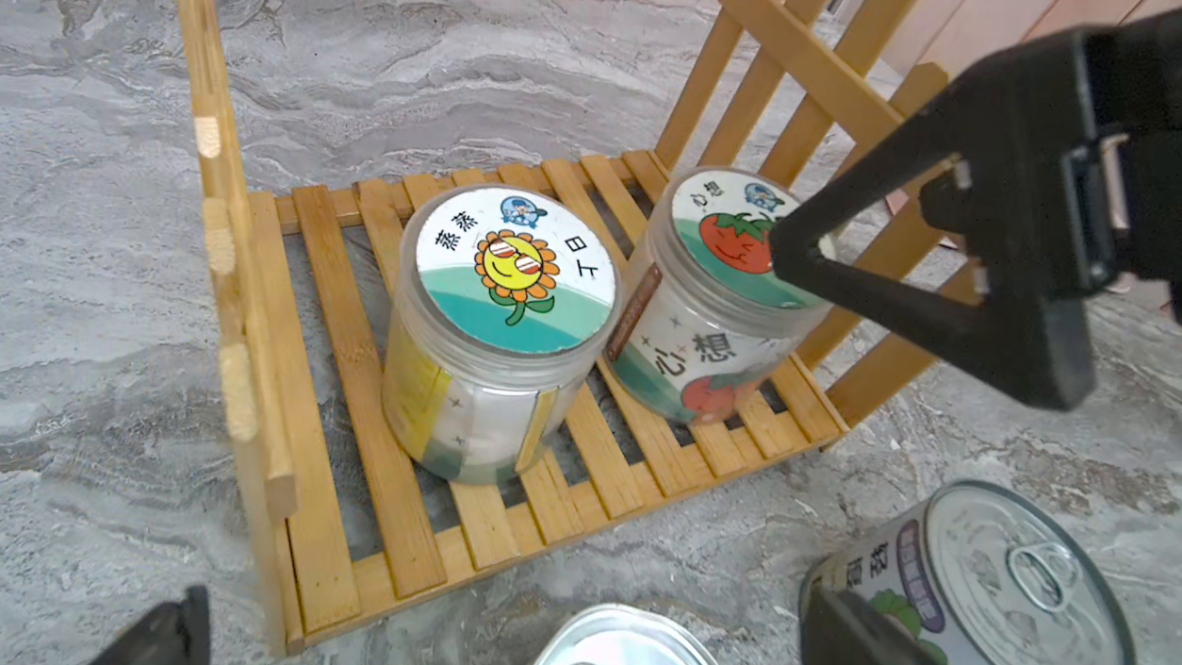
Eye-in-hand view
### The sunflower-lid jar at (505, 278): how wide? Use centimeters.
7.3 cm

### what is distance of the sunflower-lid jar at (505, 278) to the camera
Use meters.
0.222 m

